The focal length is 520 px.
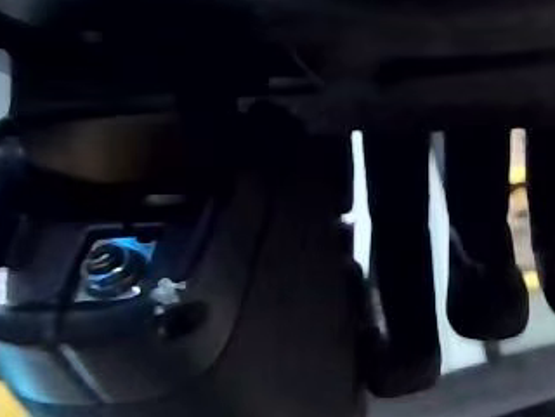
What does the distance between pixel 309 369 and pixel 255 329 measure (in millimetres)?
16

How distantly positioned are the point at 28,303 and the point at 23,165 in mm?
16

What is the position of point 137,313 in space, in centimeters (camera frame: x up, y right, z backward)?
(-1.0, -1.3, -5.5)

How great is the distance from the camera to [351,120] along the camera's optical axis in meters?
0.066

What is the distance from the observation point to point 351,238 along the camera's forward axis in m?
0.092

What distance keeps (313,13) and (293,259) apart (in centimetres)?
3.2

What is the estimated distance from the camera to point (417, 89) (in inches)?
2.37

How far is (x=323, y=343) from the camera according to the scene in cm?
7.9

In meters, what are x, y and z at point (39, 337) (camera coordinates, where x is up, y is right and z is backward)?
(-0.012, -0.022, -0.057)

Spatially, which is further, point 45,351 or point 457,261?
point 457,261

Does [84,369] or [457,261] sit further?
[457,261]

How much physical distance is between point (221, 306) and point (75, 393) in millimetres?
17

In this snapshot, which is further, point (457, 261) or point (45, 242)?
point (457, 261)

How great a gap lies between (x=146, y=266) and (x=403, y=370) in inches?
2.56

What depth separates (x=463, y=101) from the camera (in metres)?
0.062

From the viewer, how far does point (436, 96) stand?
0.199 ft

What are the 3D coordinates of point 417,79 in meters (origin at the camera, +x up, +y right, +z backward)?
(0.015, 0.016, -0.058)

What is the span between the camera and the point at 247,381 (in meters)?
0.066

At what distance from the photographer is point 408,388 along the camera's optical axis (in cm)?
10.5

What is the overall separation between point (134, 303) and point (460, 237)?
80 millimetres

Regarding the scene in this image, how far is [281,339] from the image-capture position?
70 mm
